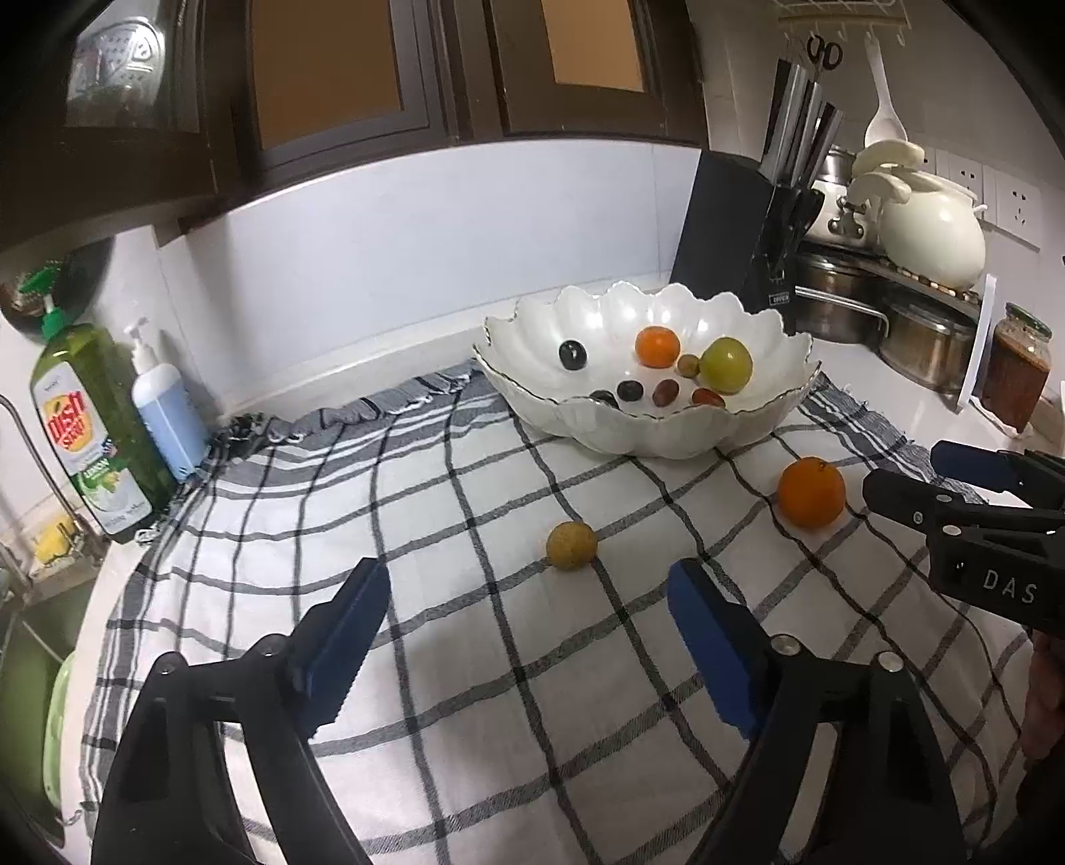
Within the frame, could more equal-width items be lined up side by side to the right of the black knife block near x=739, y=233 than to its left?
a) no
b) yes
a)

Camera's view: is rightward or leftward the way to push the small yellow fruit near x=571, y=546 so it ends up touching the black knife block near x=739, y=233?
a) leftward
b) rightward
b)

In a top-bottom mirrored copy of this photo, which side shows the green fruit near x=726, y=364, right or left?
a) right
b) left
a)

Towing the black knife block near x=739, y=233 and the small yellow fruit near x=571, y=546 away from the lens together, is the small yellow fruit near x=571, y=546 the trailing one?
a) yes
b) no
a)

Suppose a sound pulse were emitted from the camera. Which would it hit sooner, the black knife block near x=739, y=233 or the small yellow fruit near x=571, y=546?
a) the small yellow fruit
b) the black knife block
a)

